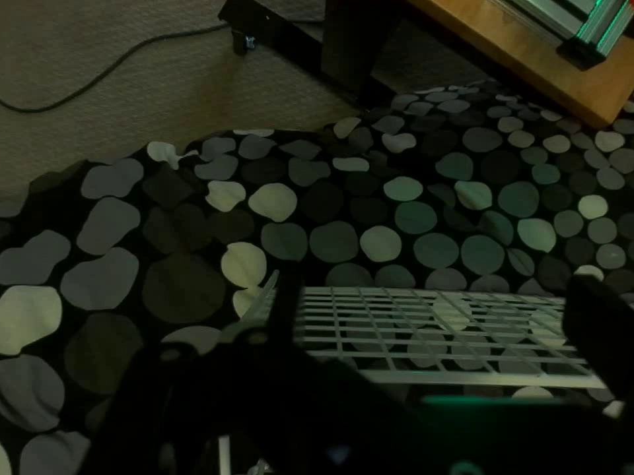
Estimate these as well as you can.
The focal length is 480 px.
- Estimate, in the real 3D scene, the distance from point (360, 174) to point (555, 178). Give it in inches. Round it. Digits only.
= 8
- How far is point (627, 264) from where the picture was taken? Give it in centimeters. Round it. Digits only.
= 49
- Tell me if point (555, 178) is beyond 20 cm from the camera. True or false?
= true
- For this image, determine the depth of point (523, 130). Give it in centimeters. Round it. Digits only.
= 56
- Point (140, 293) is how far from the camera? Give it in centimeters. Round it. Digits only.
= 51
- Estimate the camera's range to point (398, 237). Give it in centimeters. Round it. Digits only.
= 51
